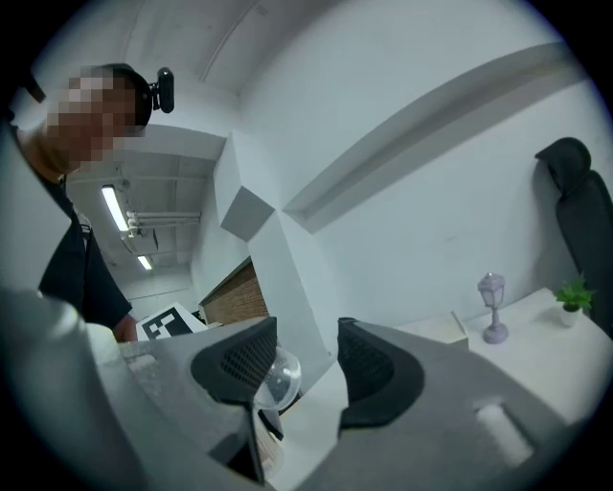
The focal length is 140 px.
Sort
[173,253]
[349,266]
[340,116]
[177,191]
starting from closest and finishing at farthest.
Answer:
1. [340,116]
2. [349,266]
3. [177,191]
4. [173,253]

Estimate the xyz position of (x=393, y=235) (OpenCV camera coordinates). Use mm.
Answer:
(356, -42, 544)

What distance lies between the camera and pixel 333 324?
653 mm

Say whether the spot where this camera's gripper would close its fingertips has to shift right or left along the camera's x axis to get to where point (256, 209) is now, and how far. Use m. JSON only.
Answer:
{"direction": "left", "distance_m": 0.264}

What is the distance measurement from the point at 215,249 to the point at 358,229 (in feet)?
5.925

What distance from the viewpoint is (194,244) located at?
2.884 m

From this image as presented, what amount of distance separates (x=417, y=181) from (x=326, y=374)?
2.621 feet

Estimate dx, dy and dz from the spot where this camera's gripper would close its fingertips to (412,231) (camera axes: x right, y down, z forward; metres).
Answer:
(0.421, -0.108, 0.386)

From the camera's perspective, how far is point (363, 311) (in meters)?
0.653

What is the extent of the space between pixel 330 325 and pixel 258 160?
0.998 metres

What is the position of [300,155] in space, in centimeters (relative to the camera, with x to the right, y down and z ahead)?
(-3.0, -41.4, 60.2)

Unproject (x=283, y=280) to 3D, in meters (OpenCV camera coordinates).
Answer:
(-0.118, 0.179, 0.724)

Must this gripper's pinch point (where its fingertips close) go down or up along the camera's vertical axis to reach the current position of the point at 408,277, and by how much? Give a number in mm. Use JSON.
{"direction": "down", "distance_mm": 78}

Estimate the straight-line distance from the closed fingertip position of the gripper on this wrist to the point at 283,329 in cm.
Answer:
81.4

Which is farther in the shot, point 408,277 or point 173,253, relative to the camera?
point 173,253

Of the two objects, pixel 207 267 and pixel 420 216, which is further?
pixel 207 267

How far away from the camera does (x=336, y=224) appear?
71.2 centimetres

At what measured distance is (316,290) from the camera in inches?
26.61

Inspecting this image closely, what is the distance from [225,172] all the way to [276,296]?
829mm

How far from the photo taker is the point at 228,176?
754mm

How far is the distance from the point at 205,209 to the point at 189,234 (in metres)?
1.483

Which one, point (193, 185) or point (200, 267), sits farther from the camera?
point (200, 267)

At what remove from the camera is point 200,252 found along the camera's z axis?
7.983 ft

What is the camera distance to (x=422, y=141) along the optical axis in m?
0.405

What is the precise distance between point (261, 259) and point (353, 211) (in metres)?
0.594

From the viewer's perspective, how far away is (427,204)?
443 millimetres

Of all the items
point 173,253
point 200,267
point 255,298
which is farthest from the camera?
point 173,253
